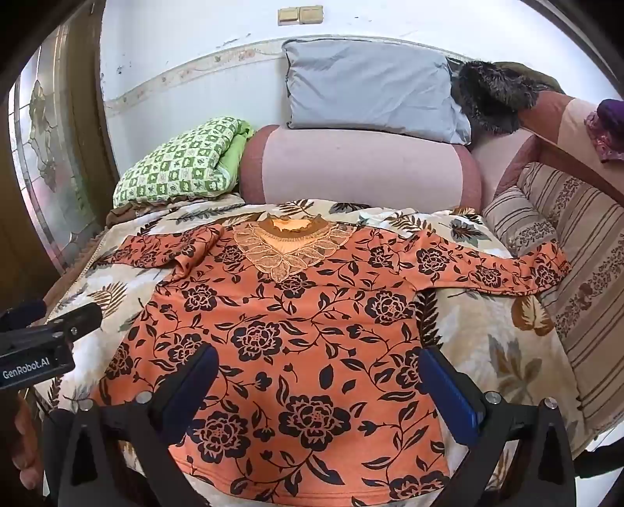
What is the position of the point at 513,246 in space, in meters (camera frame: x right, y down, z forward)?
(0.535, -0.074, 0.483)

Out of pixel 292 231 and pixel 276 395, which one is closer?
pixel 276 395

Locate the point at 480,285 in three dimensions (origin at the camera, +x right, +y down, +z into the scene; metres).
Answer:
(0.323, 0.022, 0.391)

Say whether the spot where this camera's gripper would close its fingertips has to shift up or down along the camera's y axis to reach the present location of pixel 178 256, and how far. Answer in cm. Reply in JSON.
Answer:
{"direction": "up", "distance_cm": 7.1}

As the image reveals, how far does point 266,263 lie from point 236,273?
2.51 inches

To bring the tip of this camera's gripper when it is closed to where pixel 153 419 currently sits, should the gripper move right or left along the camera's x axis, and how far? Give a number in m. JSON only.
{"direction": "left", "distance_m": 0.054}

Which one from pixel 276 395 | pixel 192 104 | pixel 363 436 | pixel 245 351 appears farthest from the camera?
pixel 192 104

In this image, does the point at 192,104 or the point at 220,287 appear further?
the point at 192,104

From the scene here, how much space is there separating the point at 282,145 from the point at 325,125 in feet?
0.545

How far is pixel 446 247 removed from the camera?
482mm

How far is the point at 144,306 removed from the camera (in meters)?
0.367

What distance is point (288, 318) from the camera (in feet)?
1.219

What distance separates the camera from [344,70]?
58.3 cm

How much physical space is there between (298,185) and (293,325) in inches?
19.02

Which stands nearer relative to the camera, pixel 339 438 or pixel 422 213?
pixel 339 438

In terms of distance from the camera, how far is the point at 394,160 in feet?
2.092

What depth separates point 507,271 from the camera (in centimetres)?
41.8

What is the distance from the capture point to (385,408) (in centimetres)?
25.0

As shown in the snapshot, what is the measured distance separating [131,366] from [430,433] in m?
0.438

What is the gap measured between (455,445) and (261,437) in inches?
9.13

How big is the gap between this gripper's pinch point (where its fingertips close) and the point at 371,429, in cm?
18.7

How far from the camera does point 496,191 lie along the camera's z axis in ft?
1.995

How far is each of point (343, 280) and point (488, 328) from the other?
0.883 ft

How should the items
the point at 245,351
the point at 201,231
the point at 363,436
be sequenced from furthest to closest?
the point at 201,231 → the point at 245,351 → the point at 363,436

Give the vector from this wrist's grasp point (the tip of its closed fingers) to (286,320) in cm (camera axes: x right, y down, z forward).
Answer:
(-4.4, 3.4, 22.9)

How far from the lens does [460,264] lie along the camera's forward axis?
0.441 meters

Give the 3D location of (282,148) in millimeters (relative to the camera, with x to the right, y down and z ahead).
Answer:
(-101, -394, 673)
